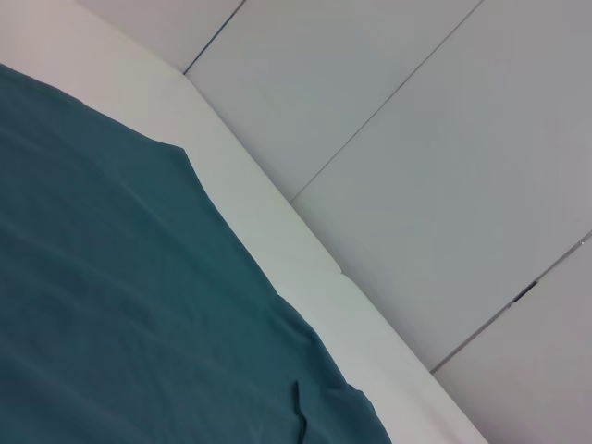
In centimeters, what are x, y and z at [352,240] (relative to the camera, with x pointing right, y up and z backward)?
(10.9, -2.6, -97.4)

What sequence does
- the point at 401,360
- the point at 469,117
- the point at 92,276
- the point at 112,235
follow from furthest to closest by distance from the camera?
the point at 469,117 > the point at 401,360 > the point at 112,235 > the point at 92,276

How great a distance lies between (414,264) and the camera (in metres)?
0.913

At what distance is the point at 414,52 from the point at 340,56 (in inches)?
5.47

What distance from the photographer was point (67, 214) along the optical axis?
414 mm

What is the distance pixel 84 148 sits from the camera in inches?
20.54

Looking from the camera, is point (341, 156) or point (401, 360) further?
point (341, 156)

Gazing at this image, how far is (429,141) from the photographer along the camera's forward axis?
933mm

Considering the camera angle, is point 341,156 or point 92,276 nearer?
point 92,276

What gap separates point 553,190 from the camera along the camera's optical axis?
828 millimetres

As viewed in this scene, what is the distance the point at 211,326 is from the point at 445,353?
531mm

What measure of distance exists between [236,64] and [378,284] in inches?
21.29

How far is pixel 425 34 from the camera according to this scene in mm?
959

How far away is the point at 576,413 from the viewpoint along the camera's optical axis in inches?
30.29

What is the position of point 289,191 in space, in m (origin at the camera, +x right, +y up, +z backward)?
(-0.002, 0.064, -1.055)

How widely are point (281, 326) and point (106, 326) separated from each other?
214 millimetres

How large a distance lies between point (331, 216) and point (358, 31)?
0.339 metres

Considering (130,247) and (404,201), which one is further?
(404,201)

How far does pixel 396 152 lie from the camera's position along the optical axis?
37.79 inches

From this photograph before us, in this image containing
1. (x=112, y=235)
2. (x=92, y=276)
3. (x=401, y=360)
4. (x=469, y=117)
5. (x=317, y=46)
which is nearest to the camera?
(x=92, y=276)

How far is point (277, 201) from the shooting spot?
3.151ft

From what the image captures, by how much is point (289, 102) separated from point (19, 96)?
0.634 meters

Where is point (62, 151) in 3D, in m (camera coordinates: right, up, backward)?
(-0.194, 0.064, -0.485)
